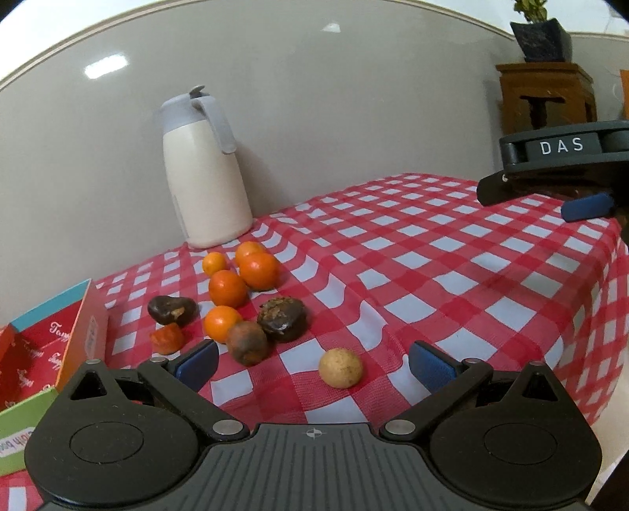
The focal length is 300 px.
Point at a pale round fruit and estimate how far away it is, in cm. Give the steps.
Location: (339, 368)
Endpoints: (318, 368), (364, 368)
Apparent size = 364 - 318 = 46 px
True size ~ 2.7 cm
Depth = focal length * true size / apparent size = 300 * 2.7 / 46 = 17.6 cm
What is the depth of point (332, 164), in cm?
65.2
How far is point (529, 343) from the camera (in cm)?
15.7
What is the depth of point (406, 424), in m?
0.062
